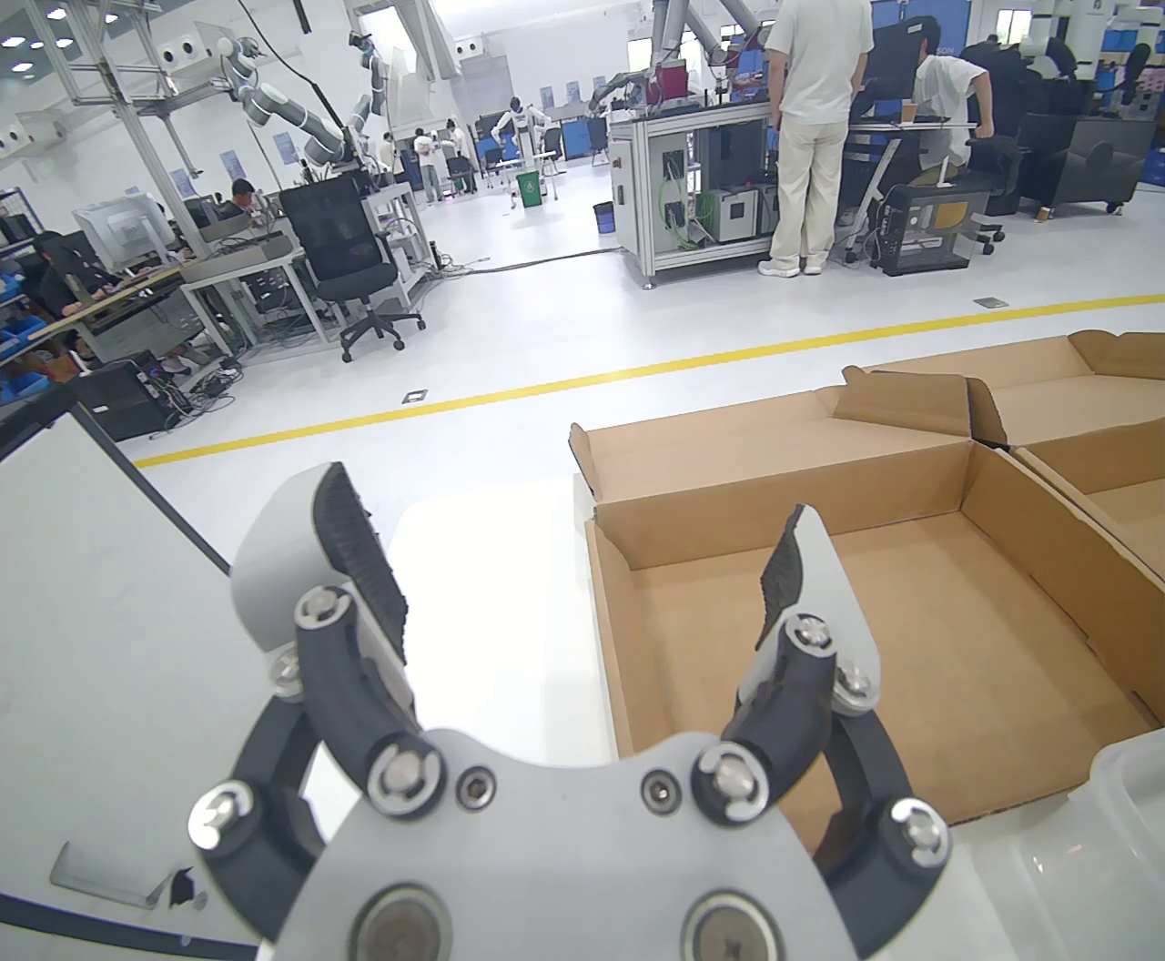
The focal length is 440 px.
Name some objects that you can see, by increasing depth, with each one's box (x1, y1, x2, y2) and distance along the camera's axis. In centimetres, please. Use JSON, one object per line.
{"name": "open cardboard box", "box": [571, 370, 1165, 822], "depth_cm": 26.5}
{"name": "computer monitor", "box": [851, 16, 933, 116], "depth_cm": 214.7}
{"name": "black computer tower", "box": [66, 359, 179, 440], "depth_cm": 261.5}
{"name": "black office chair", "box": [954, 135, 1026, 255], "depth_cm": 261.6}
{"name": "black office chair", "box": [280, 176, 425, 362], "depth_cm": 286.6}
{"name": "computer monitor", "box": [74, 194, 175, 271], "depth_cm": 286.8}
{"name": "computer monitor", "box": [184, 197, 218, 228], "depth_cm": 347.8}
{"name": "blue trash bin", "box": [593, 201, 615, 234], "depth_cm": 407.9}
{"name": "green trash bin", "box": [516, 171, 542, 207], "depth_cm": 544.3}
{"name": "black office chair", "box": [543, 127, 563, 161], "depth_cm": 560.8}
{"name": "black office chair", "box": [447, 156, 476, 193], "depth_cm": 582.7}

